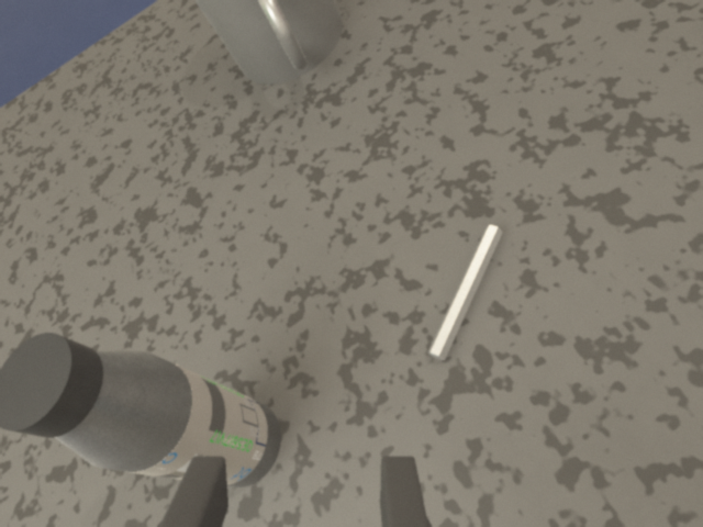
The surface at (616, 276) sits 23.5 cm from the camera.
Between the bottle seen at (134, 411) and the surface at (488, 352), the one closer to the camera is the bottle seen at (134, 411).
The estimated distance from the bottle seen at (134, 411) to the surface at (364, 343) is 12.3 cm.
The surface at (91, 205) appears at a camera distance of 39.0 cm.
